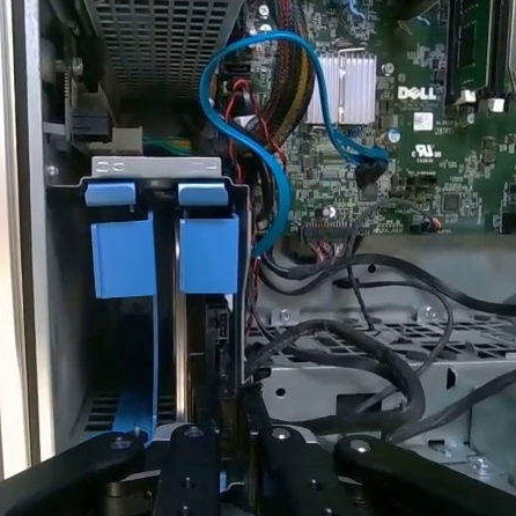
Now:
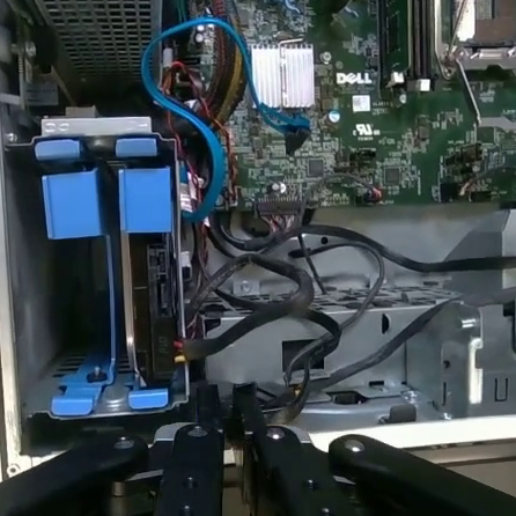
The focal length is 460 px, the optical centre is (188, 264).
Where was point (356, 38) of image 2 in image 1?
[423, 48]
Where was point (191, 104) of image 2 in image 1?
[243, 122]
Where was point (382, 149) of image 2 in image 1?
[442, 173]
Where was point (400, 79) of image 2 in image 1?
[472, 98]
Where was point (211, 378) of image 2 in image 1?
hidden
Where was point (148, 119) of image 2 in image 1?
[217, 160]
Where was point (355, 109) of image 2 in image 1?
[416, 127]
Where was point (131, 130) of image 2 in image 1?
[196, 173]
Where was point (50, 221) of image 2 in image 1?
[99, 278]
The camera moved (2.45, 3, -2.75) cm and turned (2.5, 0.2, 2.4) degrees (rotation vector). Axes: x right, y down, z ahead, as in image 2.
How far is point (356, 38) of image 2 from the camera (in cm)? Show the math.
Match in image 1: (423, 48)
Lens distortion: small
Without the rotation = (423, 48) rotated by (-2.5, -0.2, -2.4) degrees = (408, 63)
Disparity in x = 408 - 356 = 52 px
Pixels from centre = 408 - 188 = 220 px
Depth = (focal length · move right - pixels from centre · move ahead) / disparity = (460 · 2.45 - 220 · (-2.75)) / 52 = (1127 - (-605)) / 52 = 1732 / 52 = 33.3 cm
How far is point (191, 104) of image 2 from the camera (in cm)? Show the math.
Match in image 1: (243, 122)
Lens distortion: small
Without the rotation = (243, 122) rotated by (-2.5, -0.2, -2.4) degrees = (235, 142)
Disparity in x = 235 - 191 = 44 px
Pixels from centre = 235 - 188 = 47 px
Depth = (focal length · move right - pixels from centre · move ahead) / disparity = (460 · 2.45 - 47 · (-2.75)) / 44 = (1127 - (-129.25)) / 44 = 1256.25 / 44 = 28.6 cm
